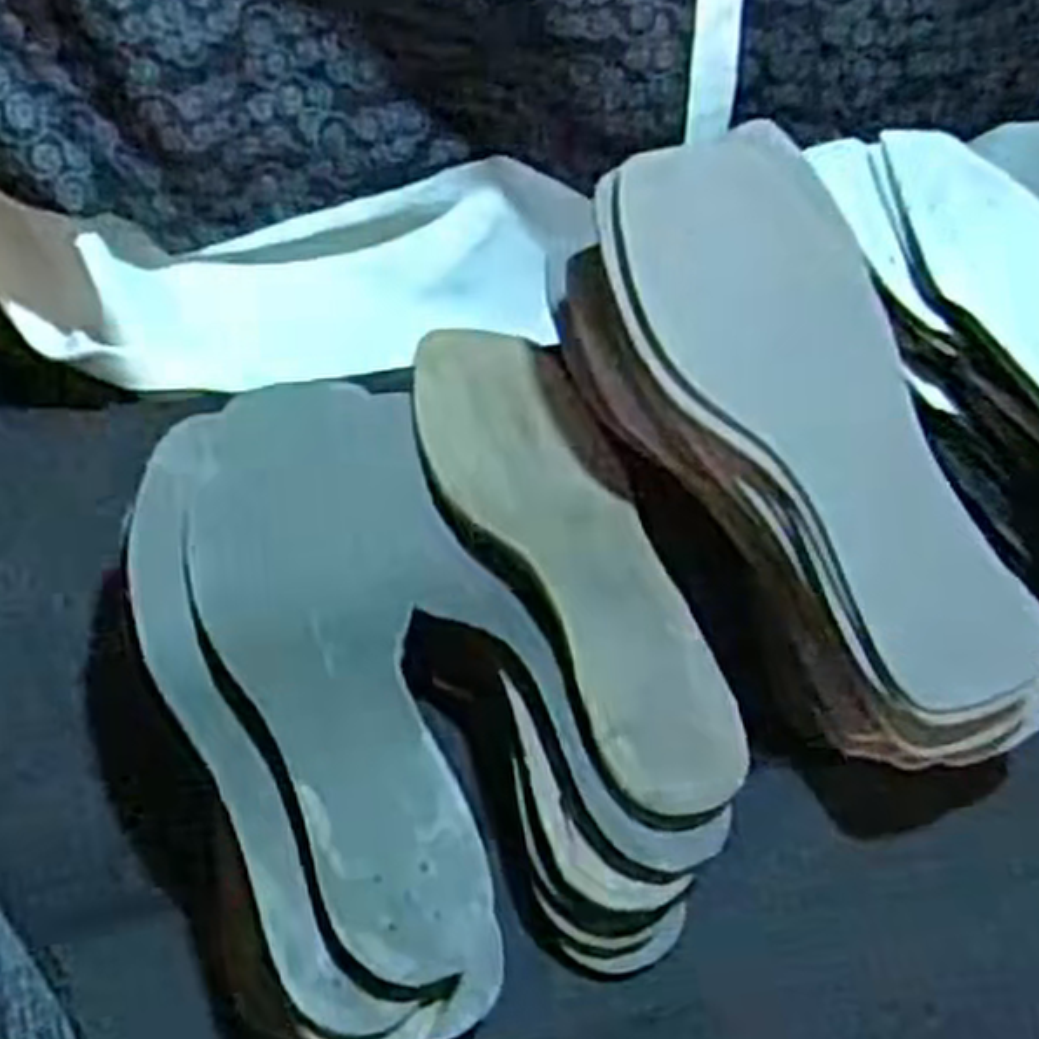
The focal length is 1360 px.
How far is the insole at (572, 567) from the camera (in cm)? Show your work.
Endpoints: (438, 332), (726, 813)
Actual size ~ 22.5 cm
Apparent size = sqrt((726 - 438)**2 + (813 - 332)**2) = 561 px
Distance = focal length * actual size / apparent size = 1360 * 22.5 / 561 = 54.5 cm
